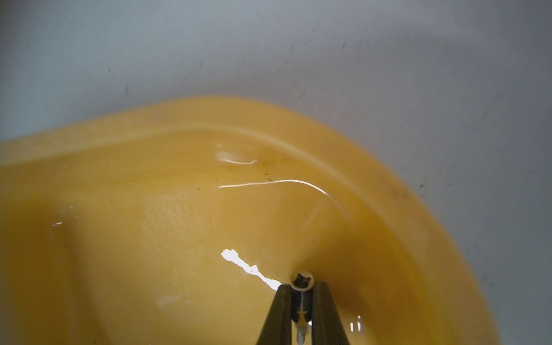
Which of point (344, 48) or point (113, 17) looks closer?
point (344, 48)

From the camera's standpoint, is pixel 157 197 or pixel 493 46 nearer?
pixel 493 46

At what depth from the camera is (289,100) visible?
0.10 meters

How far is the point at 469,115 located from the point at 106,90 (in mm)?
197

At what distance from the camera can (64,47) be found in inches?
5.09

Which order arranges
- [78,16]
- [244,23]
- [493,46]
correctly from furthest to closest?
[78,16], [244,23], [493,46]

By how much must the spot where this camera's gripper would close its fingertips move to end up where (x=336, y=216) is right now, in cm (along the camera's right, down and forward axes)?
(2.2, -3.3, 0.3)

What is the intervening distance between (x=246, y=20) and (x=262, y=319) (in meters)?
0.15

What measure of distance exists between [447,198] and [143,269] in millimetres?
168

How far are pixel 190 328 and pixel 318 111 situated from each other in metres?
0.14

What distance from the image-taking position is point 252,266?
0.11 metres

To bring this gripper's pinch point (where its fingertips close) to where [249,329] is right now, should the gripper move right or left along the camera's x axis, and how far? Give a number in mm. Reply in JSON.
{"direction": "left", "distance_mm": 24}

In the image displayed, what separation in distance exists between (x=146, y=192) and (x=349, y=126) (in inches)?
4.60

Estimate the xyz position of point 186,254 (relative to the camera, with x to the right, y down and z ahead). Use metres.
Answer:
(-0.056, 0.042, 0.113)

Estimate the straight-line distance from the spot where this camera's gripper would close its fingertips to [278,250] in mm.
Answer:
19

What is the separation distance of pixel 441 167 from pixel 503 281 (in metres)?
0.05

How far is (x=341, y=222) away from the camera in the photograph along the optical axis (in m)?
0.10

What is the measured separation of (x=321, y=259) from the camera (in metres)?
0.10

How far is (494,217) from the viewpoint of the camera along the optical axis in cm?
8.2

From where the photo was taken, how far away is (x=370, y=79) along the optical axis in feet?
0.29

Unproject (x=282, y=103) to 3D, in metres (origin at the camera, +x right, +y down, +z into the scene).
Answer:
(0.000, -0.035, 0.098)

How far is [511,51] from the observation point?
0.08 meters

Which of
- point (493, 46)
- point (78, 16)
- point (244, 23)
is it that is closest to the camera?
point (493, 46)

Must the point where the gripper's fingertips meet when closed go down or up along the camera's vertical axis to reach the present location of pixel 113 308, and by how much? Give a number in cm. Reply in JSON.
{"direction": "down", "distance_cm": 2.9}

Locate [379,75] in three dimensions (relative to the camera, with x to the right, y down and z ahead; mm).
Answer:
(44, -44, 88)

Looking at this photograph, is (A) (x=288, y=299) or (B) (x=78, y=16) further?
(B) (x=78, y=16)

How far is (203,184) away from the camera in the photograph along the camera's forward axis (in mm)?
105
